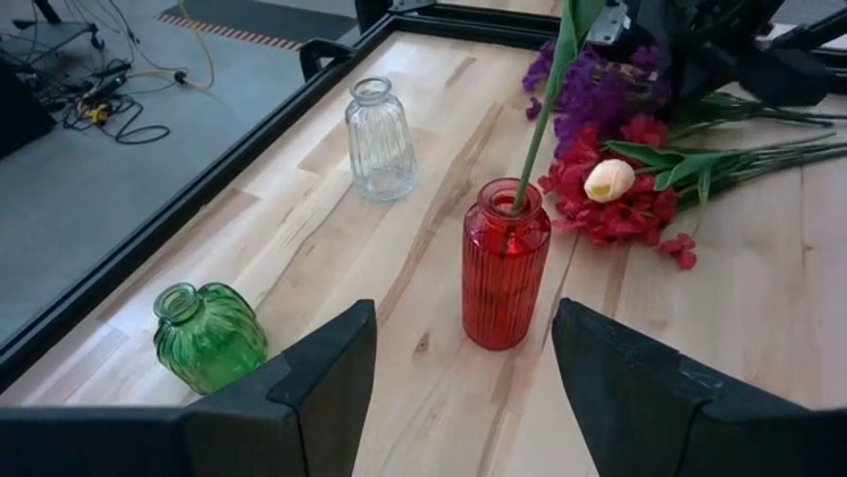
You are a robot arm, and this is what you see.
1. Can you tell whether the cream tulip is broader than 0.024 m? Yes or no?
Yes.
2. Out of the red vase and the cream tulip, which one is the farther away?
The cream tulip.
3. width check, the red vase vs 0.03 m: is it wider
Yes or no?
Yes.
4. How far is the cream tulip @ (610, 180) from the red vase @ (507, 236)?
Around 0.150 m.
